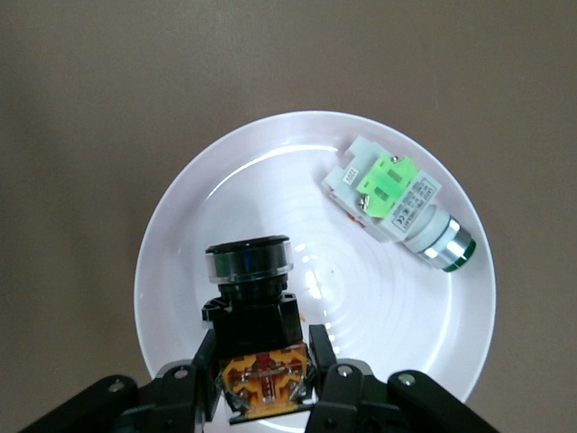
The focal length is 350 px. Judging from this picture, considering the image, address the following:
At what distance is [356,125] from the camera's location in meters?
0.20

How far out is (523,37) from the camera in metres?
0.23

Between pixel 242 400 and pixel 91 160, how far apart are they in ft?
0.49

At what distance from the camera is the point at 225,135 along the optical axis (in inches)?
7.52

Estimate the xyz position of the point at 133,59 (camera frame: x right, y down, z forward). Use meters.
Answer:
(-0.090, -0.091, 0.198)

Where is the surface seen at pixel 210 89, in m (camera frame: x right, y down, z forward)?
(-0.046, -0.074, 0.201)

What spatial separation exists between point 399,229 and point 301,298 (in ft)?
0.21

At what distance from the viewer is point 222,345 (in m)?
0.12

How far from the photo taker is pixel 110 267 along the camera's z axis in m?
0.18

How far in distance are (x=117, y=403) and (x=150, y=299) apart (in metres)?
0.08

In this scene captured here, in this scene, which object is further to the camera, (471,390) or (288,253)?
(471,390)

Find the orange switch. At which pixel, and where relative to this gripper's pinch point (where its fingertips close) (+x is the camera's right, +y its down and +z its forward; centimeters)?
(257,338), offset (-0.1, -1.7, -3.9)

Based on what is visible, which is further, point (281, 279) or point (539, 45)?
point (539, 45)

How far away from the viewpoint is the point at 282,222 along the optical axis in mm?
192

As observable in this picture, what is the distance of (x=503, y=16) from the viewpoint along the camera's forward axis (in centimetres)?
22.7

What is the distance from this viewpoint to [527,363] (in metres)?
0.20

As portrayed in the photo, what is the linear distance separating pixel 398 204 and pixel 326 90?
0.08 m
